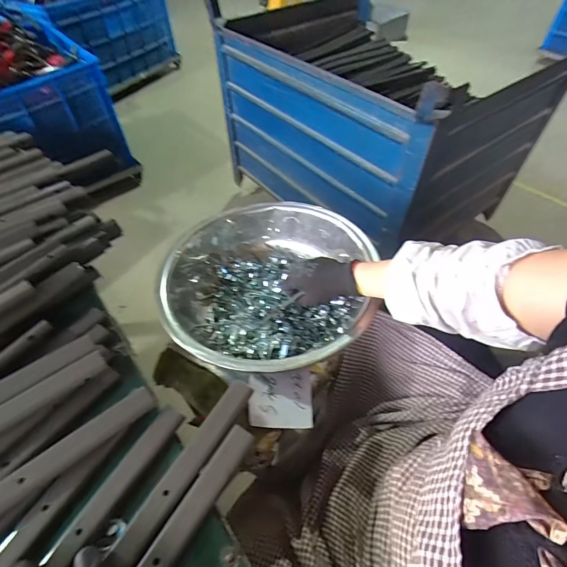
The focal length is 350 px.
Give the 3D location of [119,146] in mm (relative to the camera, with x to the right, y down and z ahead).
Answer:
(-885, -740, 1890)

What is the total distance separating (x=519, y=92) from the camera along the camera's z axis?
108.0 cm

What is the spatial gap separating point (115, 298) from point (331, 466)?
3.845 feet

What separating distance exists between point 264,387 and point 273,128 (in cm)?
111.7

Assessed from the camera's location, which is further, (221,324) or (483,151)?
(483,151)

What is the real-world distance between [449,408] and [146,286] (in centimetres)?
127.6

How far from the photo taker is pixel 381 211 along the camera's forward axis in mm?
1117

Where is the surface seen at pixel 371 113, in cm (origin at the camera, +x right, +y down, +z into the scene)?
(24.4, -46.9, 96.7)

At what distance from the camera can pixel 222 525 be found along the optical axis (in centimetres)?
35.6

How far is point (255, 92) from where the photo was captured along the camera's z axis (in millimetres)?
1355

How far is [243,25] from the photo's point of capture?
5.207 feet

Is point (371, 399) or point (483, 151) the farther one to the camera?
point (483, 151)

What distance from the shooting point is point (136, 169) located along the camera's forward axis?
1993mm

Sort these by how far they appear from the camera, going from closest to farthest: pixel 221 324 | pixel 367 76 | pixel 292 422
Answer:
pixel 292 422
pixel 221 324
pixel 367 76

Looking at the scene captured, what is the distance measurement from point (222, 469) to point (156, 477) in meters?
0.080

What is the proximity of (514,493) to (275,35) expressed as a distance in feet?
6.600

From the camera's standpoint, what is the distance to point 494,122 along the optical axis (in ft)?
3.551

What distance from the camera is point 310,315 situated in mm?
651

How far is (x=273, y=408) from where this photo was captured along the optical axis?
1.831 feet

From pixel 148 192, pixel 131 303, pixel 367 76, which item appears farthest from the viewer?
pixel 148 192

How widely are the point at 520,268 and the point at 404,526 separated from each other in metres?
0.284

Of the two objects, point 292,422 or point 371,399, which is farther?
point 371,399

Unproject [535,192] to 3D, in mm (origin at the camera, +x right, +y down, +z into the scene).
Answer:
(1501, -542, 2085)
